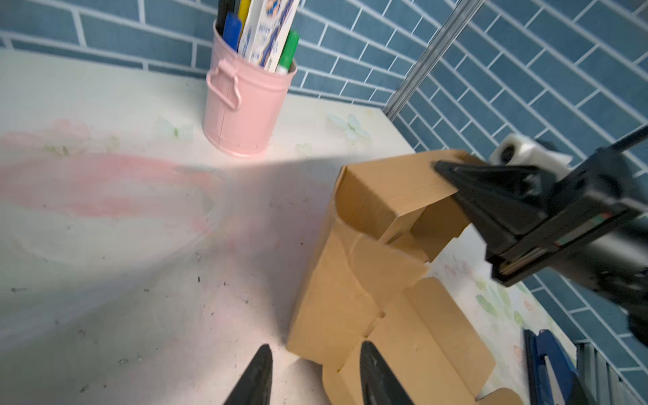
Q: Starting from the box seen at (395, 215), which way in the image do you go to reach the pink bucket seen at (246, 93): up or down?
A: up
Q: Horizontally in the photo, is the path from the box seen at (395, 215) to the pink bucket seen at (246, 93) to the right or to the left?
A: left
